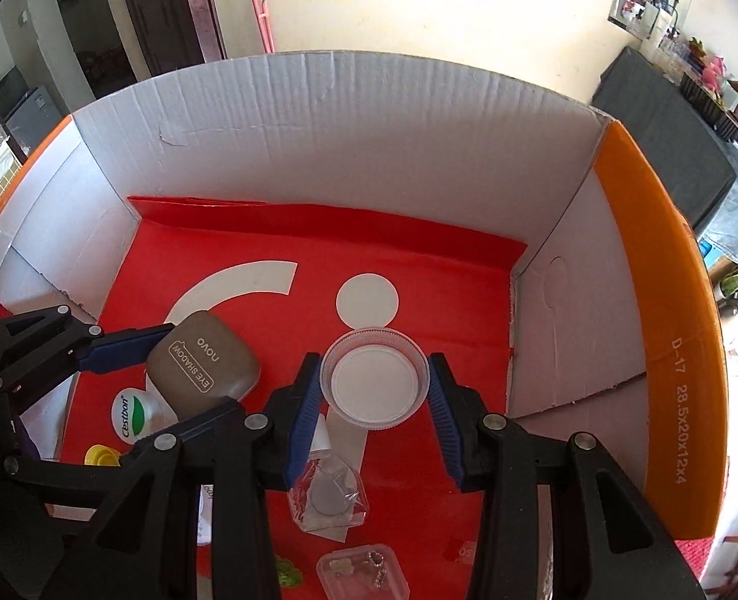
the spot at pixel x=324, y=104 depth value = 0.104 m
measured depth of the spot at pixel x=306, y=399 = 0.093 m
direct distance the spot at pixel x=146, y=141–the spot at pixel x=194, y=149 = 0.035 m
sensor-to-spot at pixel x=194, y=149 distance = 0.129 m
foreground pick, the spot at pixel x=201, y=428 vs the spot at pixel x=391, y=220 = the spot at pixel x=201, y=428
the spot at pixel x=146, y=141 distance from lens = 0.123 m
